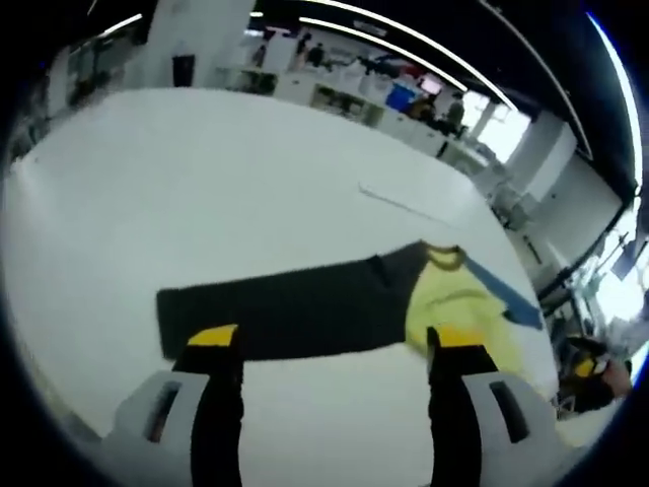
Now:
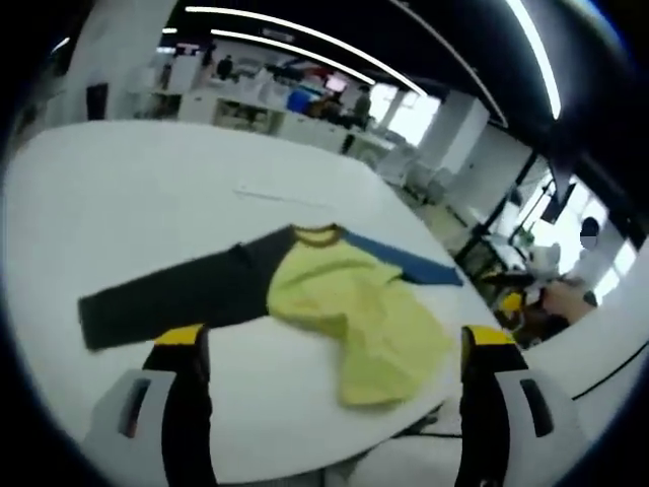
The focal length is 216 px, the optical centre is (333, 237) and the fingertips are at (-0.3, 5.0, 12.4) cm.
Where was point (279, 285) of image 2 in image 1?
[414, 310]
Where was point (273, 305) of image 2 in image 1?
[410, 332]
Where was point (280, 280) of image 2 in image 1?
[415, 304]
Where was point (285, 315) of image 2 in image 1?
[420, 344]
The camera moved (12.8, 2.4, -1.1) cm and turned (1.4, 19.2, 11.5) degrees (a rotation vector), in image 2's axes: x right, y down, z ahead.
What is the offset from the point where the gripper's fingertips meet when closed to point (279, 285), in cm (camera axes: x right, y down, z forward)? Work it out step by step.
Same point in image 1: (414, 310)
Lens distortion: too large to triangulate
Depth ≈ 33.4 cm
Right of the camera ≈ -8.7 cm
Down from the camera ≈ 7.7 cm
From the fingertips = (right, down, depth) − fingertips = (-8.7, 7.7, 33.4) − (-0.3, 5.0, 12.4) = (-8.4, 2.7, 21.0) cm
Between the fingers? no
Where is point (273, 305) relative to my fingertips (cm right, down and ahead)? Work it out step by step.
Same point in image 1: (410, 332)
Lens distortion: too large to triangulate
Depth ≈ 30.2 cm
Right of the camera ≈ -9.0 cm
Down from the camera ≈ 10.1 cm
From the fingertips = (right, down, depth) − fingertips = (-9.0, 10.1, 30.2) − (-0.3, 5.0, 12.4) = (-8.7, 5.1, 17.8) cm
Between the fingers? no
